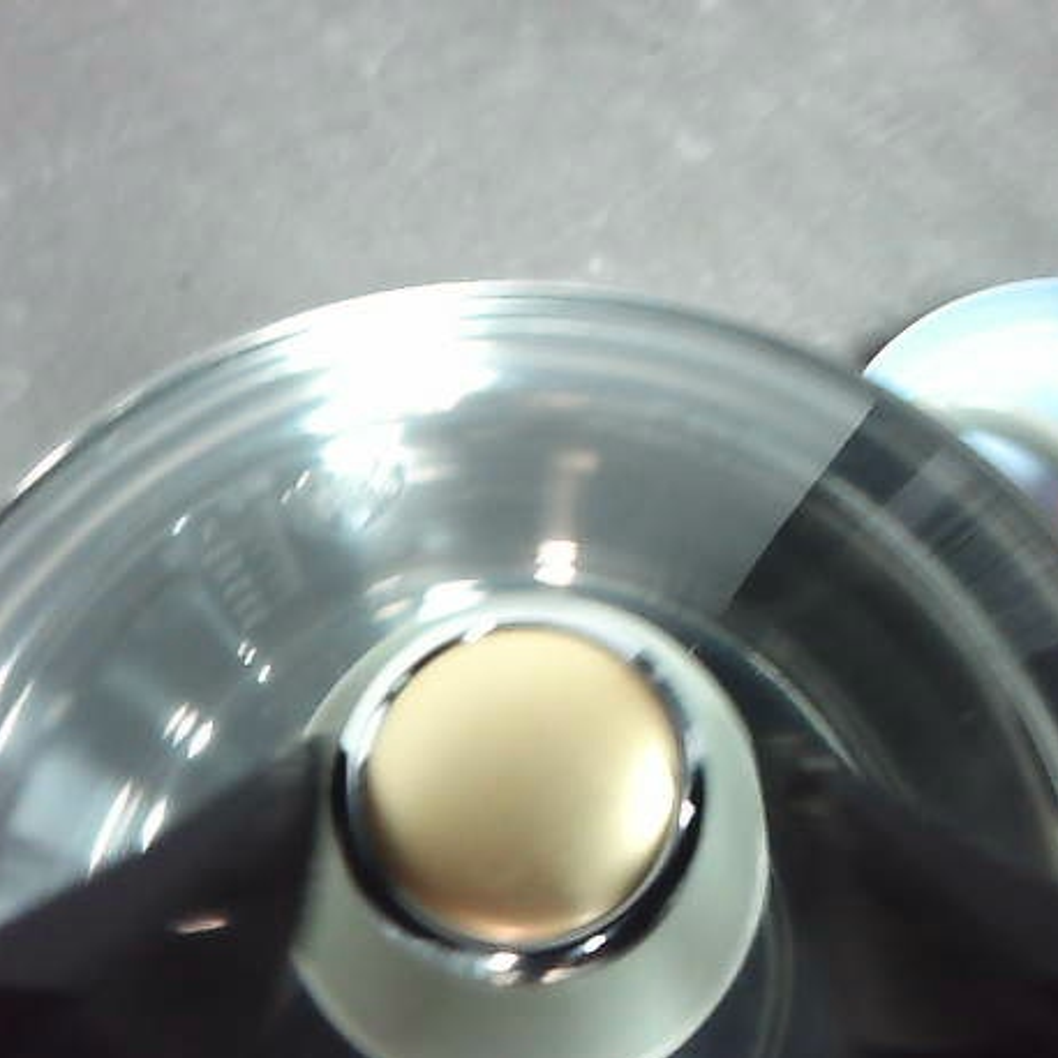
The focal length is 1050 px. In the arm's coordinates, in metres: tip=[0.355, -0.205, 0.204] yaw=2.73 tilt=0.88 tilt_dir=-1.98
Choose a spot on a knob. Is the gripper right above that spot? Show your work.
Knob: pixel (520, 788)
Spot straight below the gripper: (550, 767)
Gap right in the picture ≈ -0.003 m
Gap up in the picture ≈ -0.005 m
Picture right, in the arm's axes = (cos(yaw), sin(yaw)) = (cos(2.73), sin(2.73)) = (-0.916, 0.400)
Picture up, in the arm's axes = (-sin(yaw), cos(yaw)) = (-0.400, -0.916)
Move = gap right * picture right + gap up * picture up = -0.003 * (-0.916, 0.400) + (-0.005) * (-0.400, -0.916) = (0.005, 0.003) m
Target = tip + move = (0.355, -0.205) + (0.005, 0.003) = (0.360, -0.202) m
Length of the move = sqrt(0.005^2 + 0.003^2) = 0.006 m
Lined up (within 0.02 m)? 0.006 < 0.02, so yes
